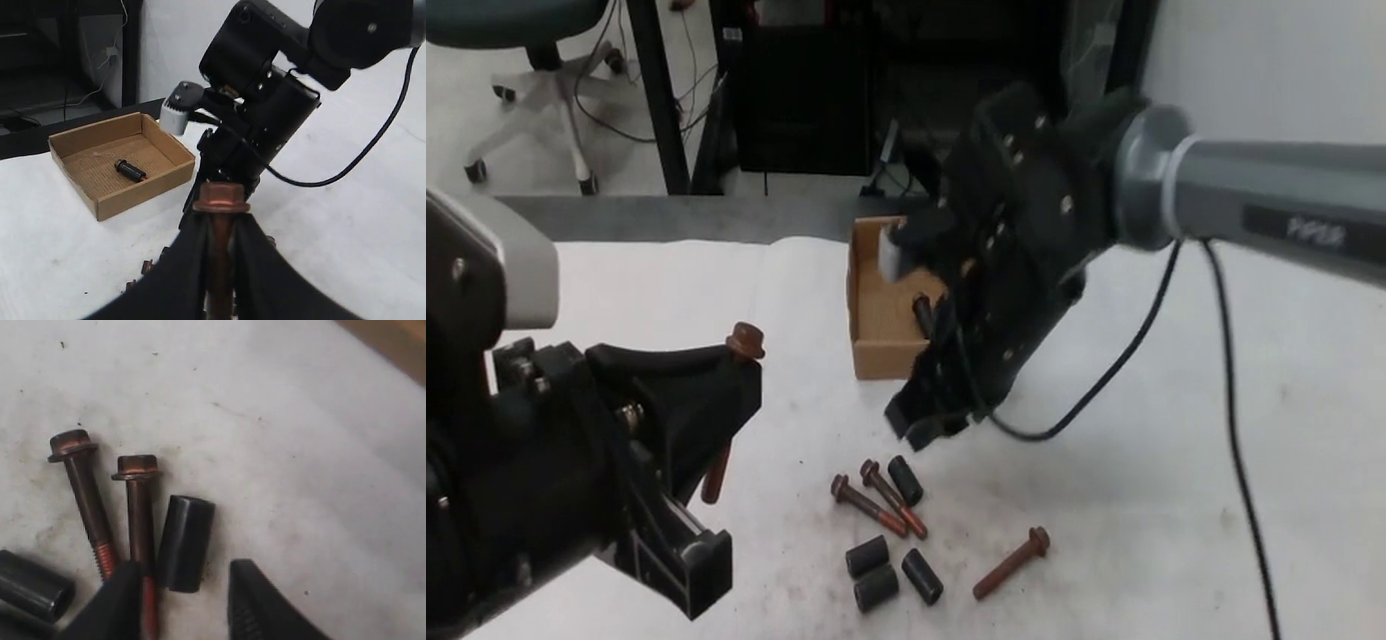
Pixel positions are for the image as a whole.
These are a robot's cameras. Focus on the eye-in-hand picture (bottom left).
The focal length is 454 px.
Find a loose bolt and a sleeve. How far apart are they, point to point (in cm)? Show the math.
Loose bolt: pixel (138, 520), depth ~ 17.7 cm
Sleeve: pixel (186, 541), depth ~ 16.7 cm
Offset across the image ~ 2.0 cm
Depth offset = 17.7 - 16.7 = 1.0 cm
Straight-line distance = sqrt(offset across the image**2 + depth offset**2) = sqrt(2.0**2 + 1.0**2) = 2.2 cm
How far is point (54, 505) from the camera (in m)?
0.195
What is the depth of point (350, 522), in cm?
17.0
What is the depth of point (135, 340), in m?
0.193
